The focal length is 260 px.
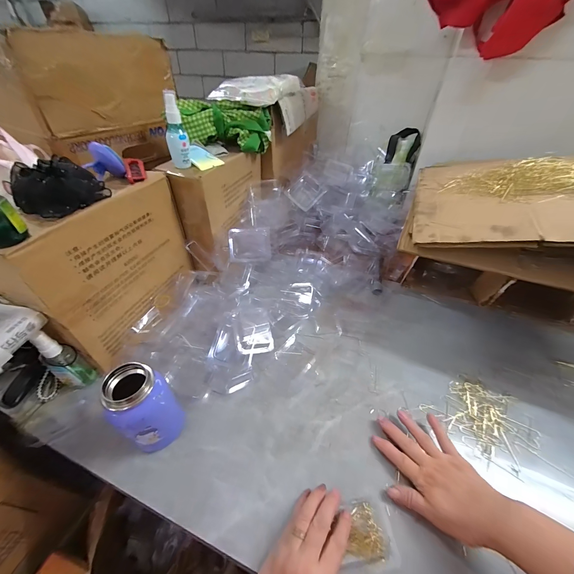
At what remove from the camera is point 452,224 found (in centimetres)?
47.1

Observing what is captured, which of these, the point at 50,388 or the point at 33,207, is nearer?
the point at 33,207

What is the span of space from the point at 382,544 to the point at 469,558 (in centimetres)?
10.9

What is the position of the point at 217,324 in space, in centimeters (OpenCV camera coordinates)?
(-14.0, 7.6, 51.8)

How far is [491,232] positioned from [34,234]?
2.170 feet

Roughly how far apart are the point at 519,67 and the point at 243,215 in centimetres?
71.3

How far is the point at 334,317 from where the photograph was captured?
58.9cm

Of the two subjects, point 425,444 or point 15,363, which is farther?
point 15,363

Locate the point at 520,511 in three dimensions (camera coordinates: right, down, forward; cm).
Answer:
(24.9, 23.9, 27.2)

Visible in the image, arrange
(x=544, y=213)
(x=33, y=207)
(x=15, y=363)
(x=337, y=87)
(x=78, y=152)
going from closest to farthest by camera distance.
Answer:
1. (x=33, y=207)
2. (x=544, y=213)
3. (x=15, y=363)
4. (x=78, y=152)
5. (x=337, y=87)

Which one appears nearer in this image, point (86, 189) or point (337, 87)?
point (86, 189)

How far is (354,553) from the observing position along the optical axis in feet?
1.006

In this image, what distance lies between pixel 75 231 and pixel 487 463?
2.236ft

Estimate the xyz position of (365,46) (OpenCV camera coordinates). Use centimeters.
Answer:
(23.1, -70.8, 75.3)

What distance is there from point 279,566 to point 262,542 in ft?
0.151

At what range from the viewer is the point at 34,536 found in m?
0.489

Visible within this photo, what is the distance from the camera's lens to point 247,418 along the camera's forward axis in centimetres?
41.8

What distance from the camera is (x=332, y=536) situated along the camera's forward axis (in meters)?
0.291

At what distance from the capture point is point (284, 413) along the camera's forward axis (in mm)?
421

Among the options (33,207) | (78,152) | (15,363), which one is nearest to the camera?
(33,207)

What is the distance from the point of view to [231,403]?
43.5 centimetres

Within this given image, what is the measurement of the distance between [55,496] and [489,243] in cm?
94.6

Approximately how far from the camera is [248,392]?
0.449m
